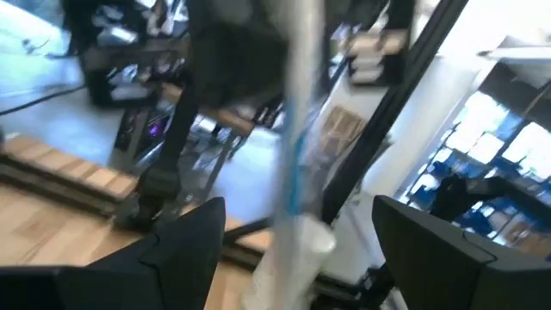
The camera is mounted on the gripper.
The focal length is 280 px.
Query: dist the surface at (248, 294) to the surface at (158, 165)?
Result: 12.4 in
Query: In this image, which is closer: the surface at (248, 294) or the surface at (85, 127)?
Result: The surface at (248, 294)
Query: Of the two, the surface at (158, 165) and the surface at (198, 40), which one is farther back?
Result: The surface at (158, 165)
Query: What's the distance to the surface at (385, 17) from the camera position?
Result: 6.7 in
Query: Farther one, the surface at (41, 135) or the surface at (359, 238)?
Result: The surface at (359, 238)
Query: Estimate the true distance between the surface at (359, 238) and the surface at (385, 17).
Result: 129.3 in
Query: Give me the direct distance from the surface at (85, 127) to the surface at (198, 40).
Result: 117.7 in
